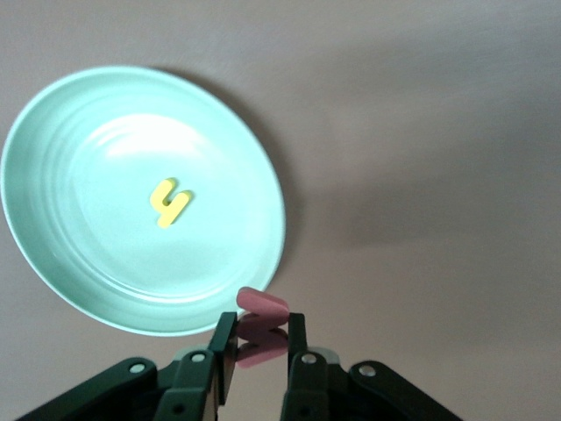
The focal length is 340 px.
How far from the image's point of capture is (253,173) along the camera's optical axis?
229 millimetres

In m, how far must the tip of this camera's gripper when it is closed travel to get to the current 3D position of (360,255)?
0.127

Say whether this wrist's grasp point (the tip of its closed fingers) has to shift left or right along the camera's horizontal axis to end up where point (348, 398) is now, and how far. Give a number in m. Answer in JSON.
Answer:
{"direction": "right", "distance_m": 0.031}

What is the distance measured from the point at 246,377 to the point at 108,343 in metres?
0.132

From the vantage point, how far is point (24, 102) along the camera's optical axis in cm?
23.7

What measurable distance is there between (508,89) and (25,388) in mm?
491

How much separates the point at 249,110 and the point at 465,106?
0.472 feet

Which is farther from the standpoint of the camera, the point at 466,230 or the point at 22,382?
the point at 22,382

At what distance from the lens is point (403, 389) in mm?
100

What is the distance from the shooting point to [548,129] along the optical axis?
0.738 ft

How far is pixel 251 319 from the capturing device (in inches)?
5.86

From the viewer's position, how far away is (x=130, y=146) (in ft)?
0.774

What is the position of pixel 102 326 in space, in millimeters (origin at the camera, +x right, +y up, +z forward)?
(-163, -102, 305)

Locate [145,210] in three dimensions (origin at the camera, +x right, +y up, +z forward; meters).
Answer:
(-0.103, 0.003, 0.253)

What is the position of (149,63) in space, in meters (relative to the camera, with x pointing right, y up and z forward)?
(-0.088, 0.100, 0.223)

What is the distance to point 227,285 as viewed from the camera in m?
0.265

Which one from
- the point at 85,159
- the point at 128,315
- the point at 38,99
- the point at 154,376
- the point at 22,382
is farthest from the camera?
the point at 22,382

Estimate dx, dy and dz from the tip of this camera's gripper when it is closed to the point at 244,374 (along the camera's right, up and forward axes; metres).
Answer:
(-0.026, -0.088, 0.153)

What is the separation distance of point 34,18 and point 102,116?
72 millimetres

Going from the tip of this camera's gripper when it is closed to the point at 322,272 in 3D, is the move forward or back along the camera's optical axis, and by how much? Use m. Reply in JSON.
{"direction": "forward", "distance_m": 0.108}

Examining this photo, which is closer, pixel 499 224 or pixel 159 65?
pixel 159 65

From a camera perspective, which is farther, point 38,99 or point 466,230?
point 466,230

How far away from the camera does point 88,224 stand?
26.0 centimetres

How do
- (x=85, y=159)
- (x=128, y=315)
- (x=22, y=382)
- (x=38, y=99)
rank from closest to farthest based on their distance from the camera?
(x=38, y=99) → (x=85, y=159) → (x=128, y=315) → (x=22, y=382)

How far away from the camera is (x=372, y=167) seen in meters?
0.240

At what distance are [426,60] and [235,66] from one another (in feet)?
0.402

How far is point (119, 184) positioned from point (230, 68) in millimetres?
115
